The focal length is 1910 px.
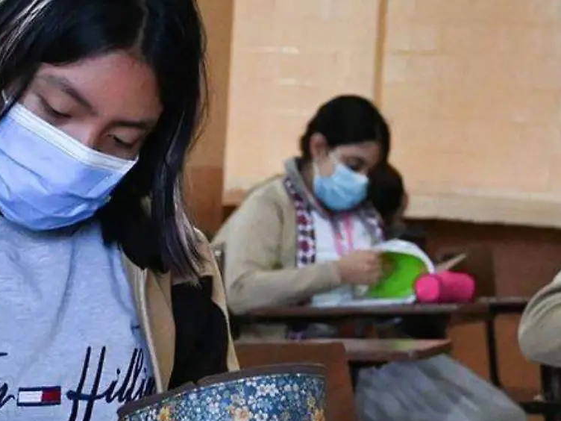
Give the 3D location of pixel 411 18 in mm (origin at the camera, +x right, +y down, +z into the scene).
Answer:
(534, -783, 7839)

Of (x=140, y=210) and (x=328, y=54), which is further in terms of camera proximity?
(x=328, y=54)

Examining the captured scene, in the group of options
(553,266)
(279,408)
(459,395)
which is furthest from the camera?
(553,266)

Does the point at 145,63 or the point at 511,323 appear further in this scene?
the point at 511,323

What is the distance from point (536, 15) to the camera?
767 centimetres

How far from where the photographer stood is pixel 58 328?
6.62 ft

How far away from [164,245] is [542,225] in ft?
17.9

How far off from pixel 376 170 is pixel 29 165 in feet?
14.1

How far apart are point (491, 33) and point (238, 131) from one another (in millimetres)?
1110

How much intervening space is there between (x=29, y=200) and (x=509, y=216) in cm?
561

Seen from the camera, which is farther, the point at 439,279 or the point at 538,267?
the point at 538,267

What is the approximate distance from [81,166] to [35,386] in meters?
0.23

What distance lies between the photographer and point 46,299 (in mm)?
2020

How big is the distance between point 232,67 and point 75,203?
19.3 ft

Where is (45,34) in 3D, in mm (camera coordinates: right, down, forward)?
(-232, -173, 1895)

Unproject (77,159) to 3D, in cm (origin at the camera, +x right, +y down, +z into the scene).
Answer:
(-20, -5, 194)

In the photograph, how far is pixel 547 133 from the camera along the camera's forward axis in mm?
7687

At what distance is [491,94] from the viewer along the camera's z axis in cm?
775

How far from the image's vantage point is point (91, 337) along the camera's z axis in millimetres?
2033

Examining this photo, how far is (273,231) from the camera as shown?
583 centimetres

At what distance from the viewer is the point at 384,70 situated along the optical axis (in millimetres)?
7883

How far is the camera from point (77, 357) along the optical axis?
6.58 ft

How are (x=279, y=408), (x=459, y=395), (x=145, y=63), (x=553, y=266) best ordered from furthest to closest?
(x=553, y=266) → (x=459, y=395) → (x=145, y=63) → (x=279, y=408)
